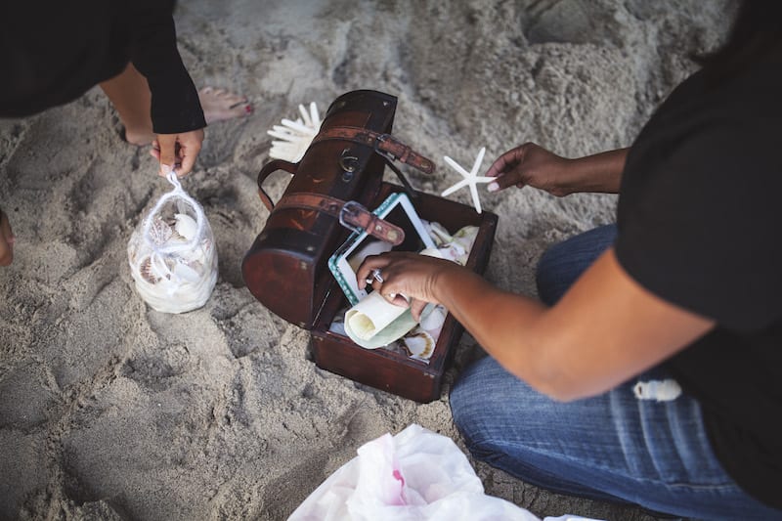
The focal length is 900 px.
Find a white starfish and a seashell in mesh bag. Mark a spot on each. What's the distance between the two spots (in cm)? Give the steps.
White starfish: at (468, 178), depth ≈ 142.2 cm
Seashell in mesh bag: at (173, 253), depth ≈ 139.6 cm
Difference across the image ≈ 47.5 cm
Depth difference = 142.2 - 139.6 = 2.6 cm
Total distance = √(difference across the image² + depth difference²) = √(47.5² + 2.6²) = 47.6 cm
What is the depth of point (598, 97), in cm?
177.8
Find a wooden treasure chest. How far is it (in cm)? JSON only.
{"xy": [344, 216], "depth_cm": 125.4}
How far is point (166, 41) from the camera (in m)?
1.258
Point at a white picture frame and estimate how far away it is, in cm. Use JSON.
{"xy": [375, 245], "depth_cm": 138.8}
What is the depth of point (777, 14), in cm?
90.4
